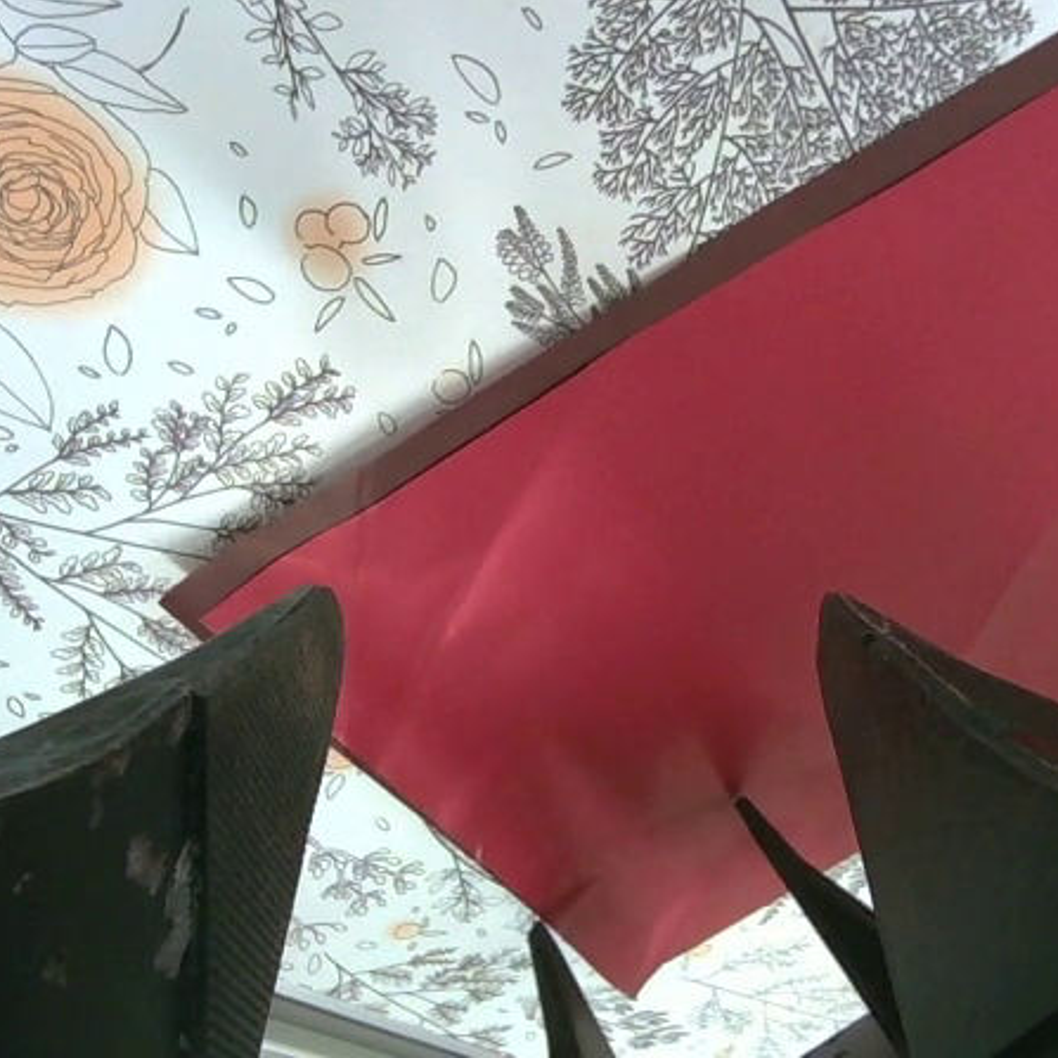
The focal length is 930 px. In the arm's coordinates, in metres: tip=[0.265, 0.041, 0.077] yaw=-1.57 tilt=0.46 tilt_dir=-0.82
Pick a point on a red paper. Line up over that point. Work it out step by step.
Red paper: pixel (1016, 408)
Where the gripper would land: (469, 417)
Error right in the picture ≈ 0.155 m
Error up in the picture ≈ -0.024 m
Picture right, in the arm's axes = (cos(yaw), sin(yaw)) = (cos(-1.57), sin(-1.57)) = (0.001, -1.000)
Picture up, in the arm's axes = (-sin(yaw), cos(yaw)) = (1.000, 0.001)
Move = error right × picture right + error up × picture up = 0.155 × (0.001, -1.000) + (-0.024) × (1.000, 0.001) = (-0.024, -0.155) m
Goal = tip + move = (0.265, 0.041) + (-0.024, -0.155) = (0.241, -0.114) m
Distance to move = √((-0.024)² + (-0.155)²) = 0.157 m
Already lined up (within 0.02 m)? 0.157 ≥ 0.02, so no
